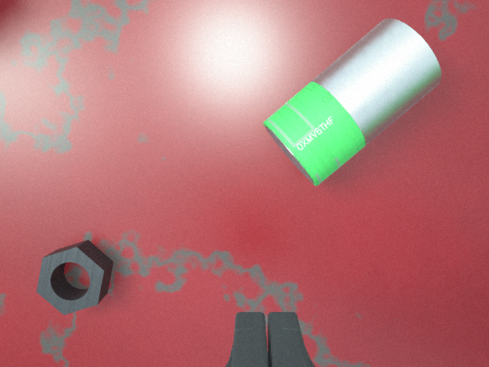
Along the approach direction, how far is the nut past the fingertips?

Roughly 5.1 centimeters

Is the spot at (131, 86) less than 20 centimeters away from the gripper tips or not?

Yes

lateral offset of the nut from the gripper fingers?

8.5 centimeters left

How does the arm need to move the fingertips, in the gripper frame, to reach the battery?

3.2 centimeters right, 7.5 centimeters up, 3.0 centimeters forward

